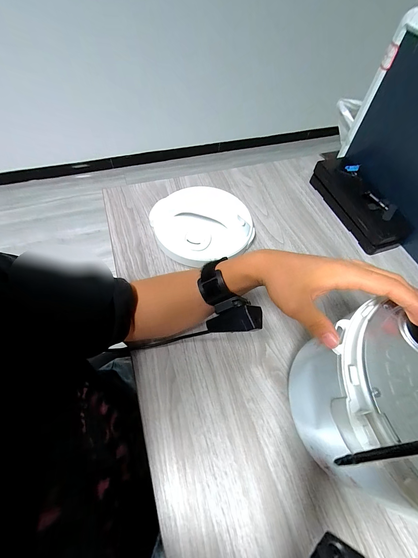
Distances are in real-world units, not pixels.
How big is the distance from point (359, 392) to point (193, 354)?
0.777 ft

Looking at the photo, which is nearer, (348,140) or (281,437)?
(281,437)

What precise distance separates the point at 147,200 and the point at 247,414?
462 mm

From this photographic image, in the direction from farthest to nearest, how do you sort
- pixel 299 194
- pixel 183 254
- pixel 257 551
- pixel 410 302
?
pixel 299 194 → pixel 183 254 → pixel 257 551 → pixel 410 302

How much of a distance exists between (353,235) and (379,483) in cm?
44.8

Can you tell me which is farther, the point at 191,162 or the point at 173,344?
the point at 191,162

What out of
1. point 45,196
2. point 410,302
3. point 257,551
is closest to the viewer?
point 410,302

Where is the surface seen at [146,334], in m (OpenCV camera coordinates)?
(-0.087, 0.077, 0.336)

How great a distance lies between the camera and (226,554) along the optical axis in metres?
0.277

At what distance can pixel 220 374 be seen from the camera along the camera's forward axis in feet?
1.225

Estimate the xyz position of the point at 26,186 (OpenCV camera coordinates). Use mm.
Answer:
(-1194, -602, 1569)

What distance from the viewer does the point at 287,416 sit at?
1.138 ft

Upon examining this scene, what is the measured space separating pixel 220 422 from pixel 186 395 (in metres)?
0.060

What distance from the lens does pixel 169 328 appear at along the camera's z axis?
0.325 metres

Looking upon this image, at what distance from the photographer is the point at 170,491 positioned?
0.989ft

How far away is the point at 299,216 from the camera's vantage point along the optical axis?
0.548 meters

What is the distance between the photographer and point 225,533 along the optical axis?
28.5 centimetres

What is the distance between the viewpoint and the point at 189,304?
30.0 centimetres

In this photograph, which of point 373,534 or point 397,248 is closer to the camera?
point 373,534

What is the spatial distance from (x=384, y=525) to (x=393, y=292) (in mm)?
311

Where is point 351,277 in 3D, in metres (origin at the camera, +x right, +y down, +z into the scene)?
(0.123, -0.001, 0.208)

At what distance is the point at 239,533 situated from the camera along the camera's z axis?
0.936 feet

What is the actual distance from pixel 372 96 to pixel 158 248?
1.711ft
